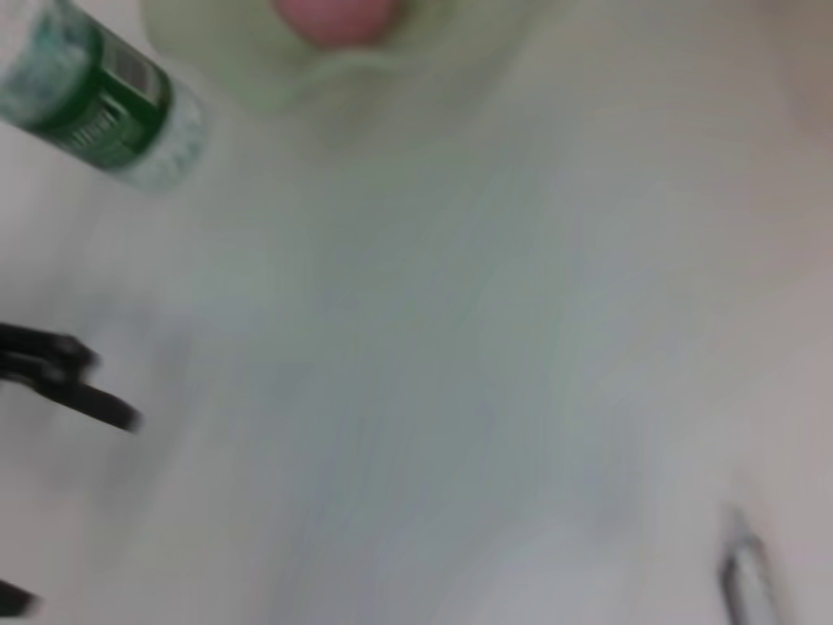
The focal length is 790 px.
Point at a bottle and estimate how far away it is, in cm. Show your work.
Location: (98, 98)
Edges: (63, 150), (119, 38)
Size in pixels = sqrt((119 - 63)**2 + (150 - 38)**2) = 125 px
True size ~ 5.6 cm
Distance from the camera = focal length * true size / size in pixels = 790 * 5.6 / 125 = 35.4 cm
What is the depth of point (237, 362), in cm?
36.5
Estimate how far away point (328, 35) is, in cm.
35.1
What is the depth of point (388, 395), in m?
0.331
